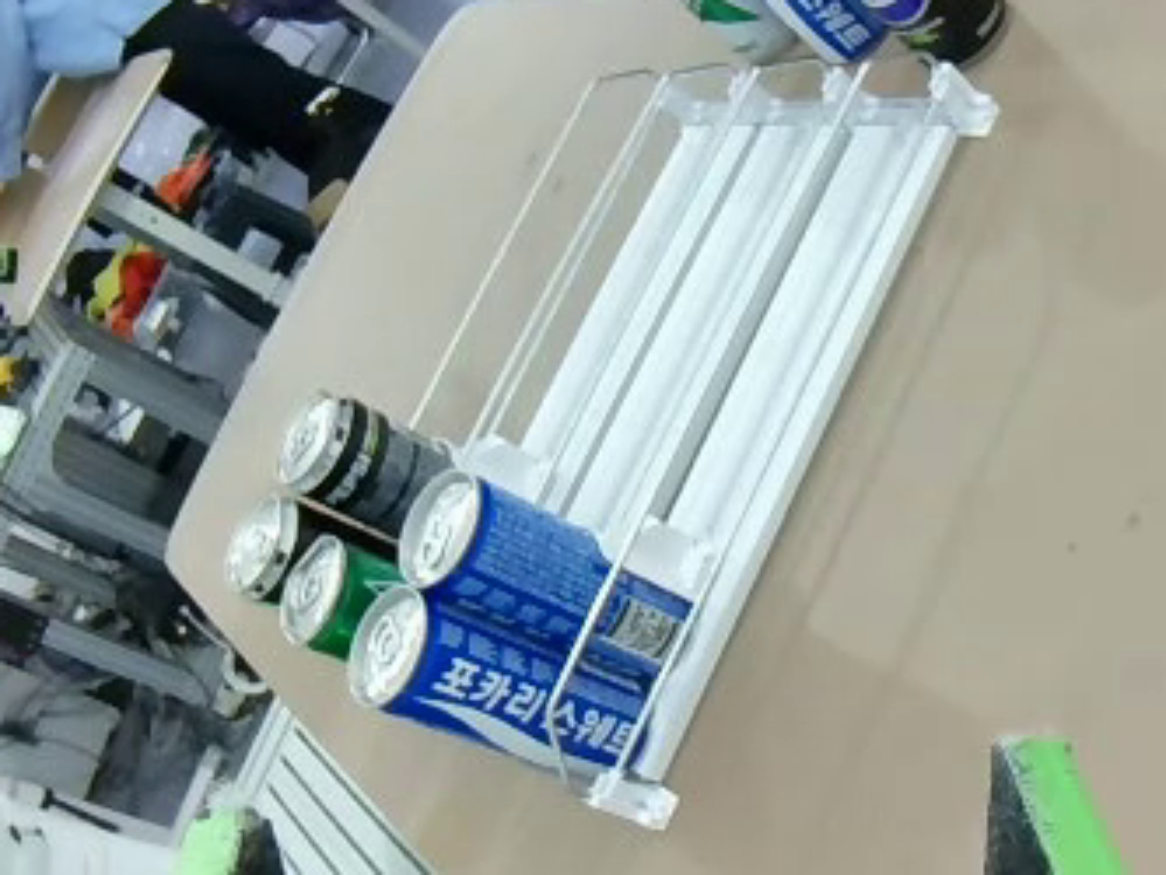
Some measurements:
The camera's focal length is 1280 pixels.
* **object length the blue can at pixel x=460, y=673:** 137 mm
